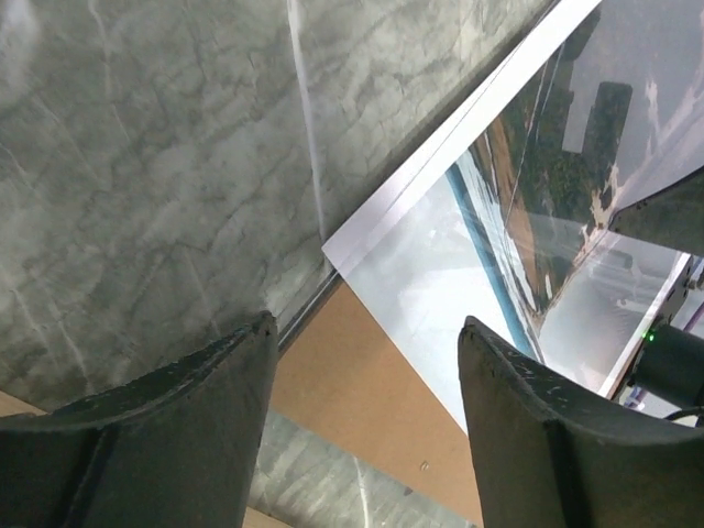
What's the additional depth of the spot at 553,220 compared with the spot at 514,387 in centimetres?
15.2 centimetres.
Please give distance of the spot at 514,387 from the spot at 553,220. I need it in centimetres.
17.6 centimetres.
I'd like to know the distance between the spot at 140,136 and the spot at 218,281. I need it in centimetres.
4.4 centimetres.
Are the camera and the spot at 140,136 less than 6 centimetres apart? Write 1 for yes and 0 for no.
0
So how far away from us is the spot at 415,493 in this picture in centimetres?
25.6 centimetres.
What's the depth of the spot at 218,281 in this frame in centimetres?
13.7 centimetres.
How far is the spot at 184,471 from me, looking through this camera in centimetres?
8.2 centimetres.
